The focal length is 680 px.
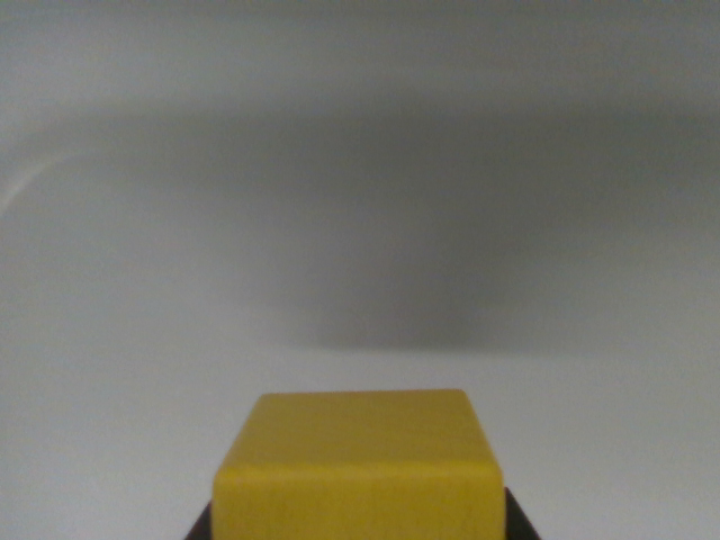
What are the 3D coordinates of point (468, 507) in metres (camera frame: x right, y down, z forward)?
(0.015, 0.033, 0.098)

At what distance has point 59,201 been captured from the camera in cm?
20.3

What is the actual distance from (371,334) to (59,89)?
11.4 cm

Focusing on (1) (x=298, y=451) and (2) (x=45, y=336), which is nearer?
(1) (x=298, y=451)

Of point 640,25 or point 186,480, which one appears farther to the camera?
point 186,480

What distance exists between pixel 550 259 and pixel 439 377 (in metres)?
0.049

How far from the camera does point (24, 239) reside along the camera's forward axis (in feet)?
0.672

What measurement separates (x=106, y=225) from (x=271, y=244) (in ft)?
0.160

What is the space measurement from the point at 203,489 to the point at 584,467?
0.388ft

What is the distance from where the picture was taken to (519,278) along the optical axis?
0.207 metres

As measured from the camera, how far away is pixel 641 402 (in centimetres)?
21.1

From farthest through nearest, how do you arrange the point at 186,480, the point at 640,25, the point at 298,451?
the point at 186,480, the point at 640,25, the point at 298,451

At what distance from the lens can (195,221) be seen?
0.204 metres

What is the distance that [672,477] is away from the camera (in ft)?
0.702

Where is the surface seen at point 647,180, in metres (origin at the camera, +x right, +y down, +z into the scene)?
(0.083, -0.028, 0.203)

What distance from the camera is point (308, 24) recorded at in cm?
19.3

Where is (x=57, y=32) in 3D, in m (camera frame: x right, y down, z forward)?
(-0.085, -0.068, 0.191)

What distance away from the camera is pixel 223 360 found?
0.688ft

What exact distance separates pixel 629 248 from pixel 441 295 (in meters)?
0.057

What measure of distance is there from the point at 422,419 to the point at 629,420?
0.378 ft

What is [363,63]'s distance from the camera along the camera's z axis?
0.196 meters

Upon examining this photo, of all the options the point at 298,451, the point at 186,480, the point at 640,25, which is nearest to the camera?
the point at 298,451
